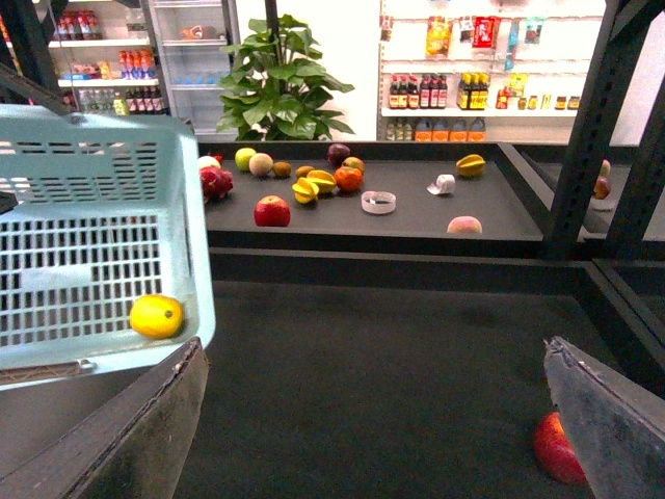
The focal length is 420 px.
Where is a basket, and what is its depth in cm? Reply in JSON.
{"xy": [94, 238], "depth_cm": 58.4}
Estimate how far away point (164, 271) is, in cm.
59.4
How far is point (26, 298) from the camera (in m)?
0.544
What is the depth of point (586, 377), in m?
0.083
